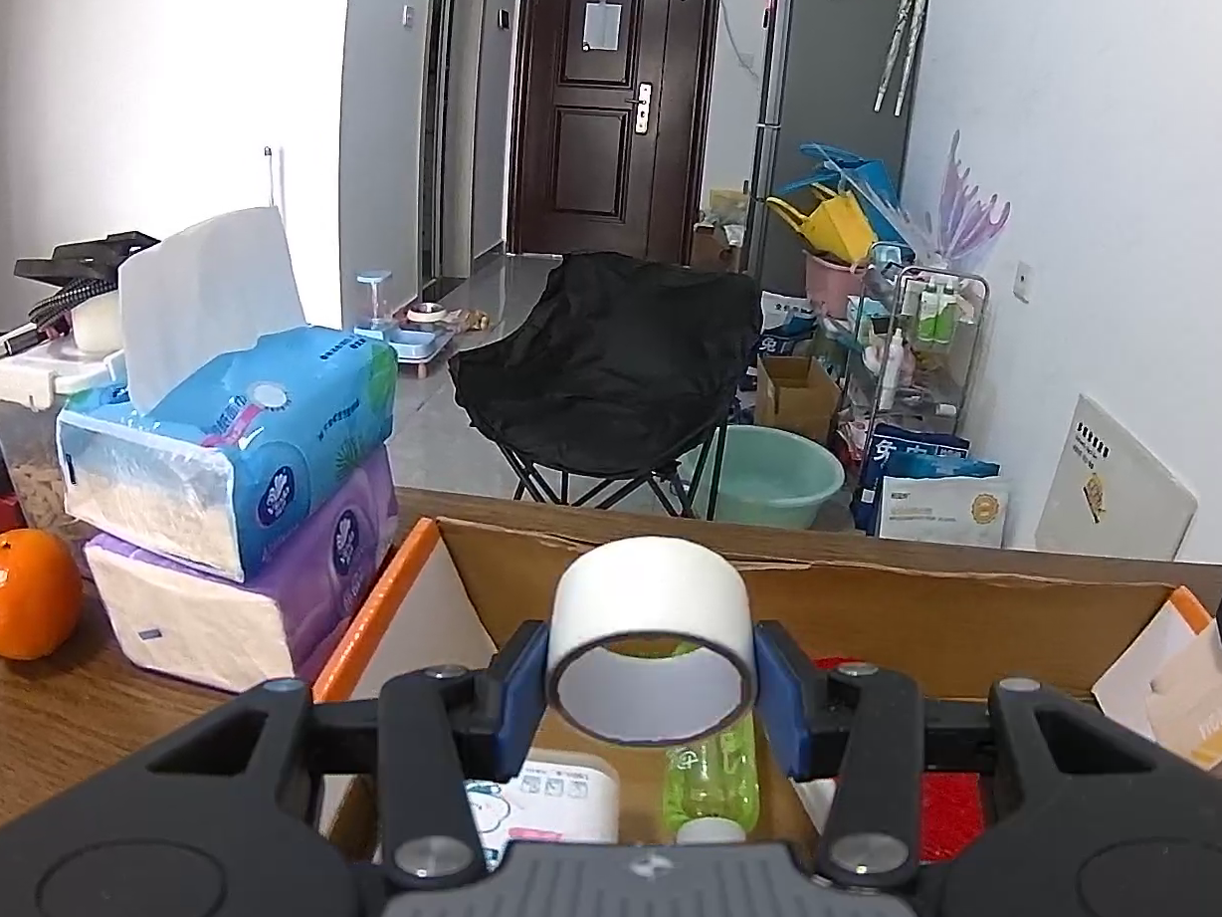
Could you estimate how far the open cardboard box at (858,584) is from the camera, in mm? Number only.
277
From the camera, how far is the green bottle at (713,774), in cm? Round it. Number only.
23
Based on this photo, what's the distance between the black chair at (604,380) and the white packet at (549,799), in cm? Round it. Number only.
137
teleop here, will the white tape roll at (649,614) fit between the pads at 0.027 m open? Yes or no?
no
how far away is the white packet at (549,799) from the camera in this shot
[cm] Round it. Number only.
20
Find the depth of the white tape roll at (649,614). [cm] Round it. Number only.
13
